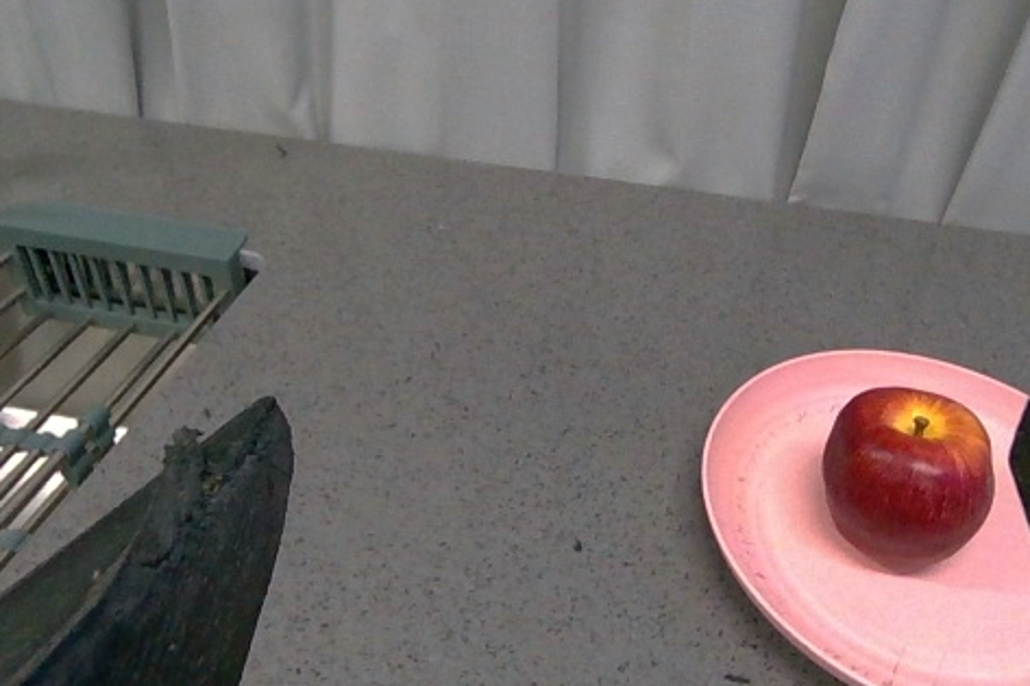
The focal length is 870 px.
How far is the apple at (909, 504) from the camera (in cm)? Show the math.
Real size ≈ 8.4 cm
Opposite edges: (909, 388), (909, 569)
Size in the image = 569 − 388 = 181 px
Distance = focal length × real size ÷ size in the image = 870 × 8.4 ÷ 181 = 40.4 cm
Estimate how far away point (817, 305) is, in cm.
61.4
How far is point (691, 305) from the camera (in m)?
0.607
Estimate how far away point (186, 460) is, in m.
0.085
